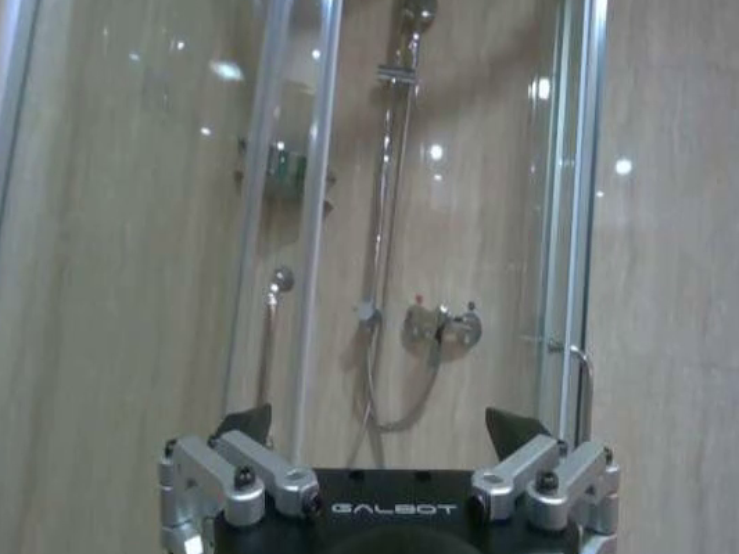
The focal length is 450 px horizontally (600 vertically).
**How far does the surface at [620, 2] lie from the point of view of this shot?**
about 117.8cm

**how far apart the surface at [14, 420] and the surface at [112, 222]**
about 26.9cm

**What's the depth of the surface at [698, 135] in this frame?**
about 112.1cm

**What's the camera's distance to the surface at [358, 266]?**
about 120.7cm

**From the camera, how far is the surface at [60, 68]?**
about 62.8cm

